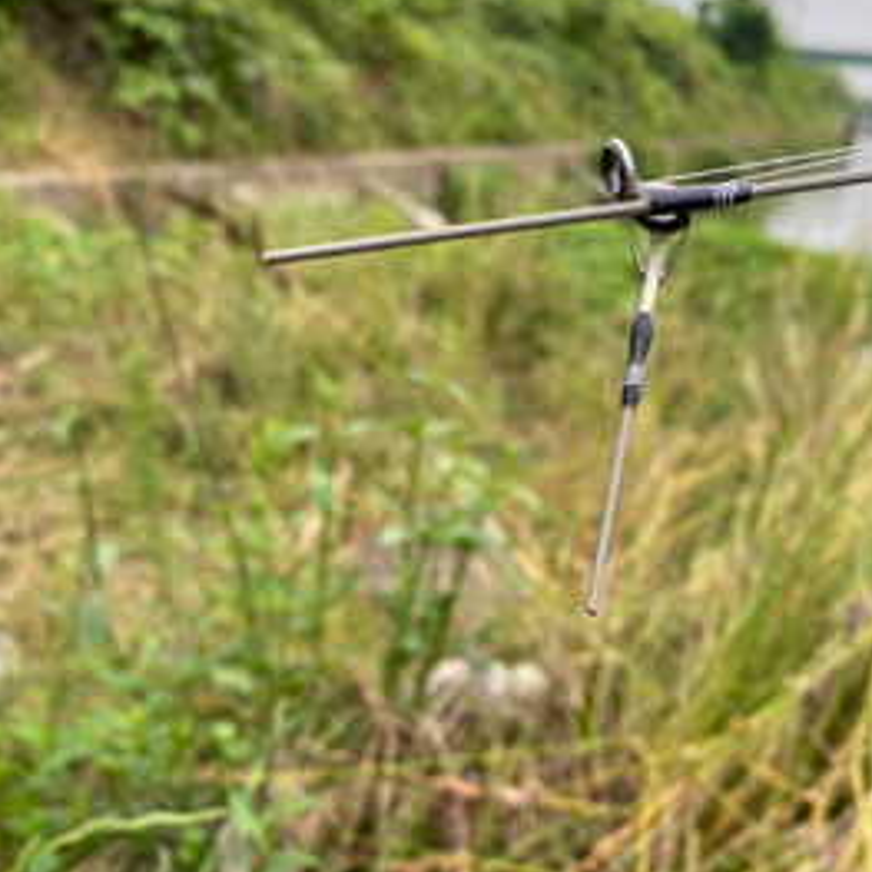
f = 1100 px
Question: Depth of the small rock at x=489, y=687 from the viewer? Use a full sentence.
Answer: The estimated depth of the small rock at x=489, y=687 from the camera is 1.70 m.

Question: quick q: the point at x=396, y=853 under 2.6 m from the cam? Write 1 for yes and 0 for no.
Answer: 1

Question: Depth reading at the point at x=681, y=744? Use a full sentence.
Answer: The range from the camera to the point at x=681, y=744 is 1.52 m.

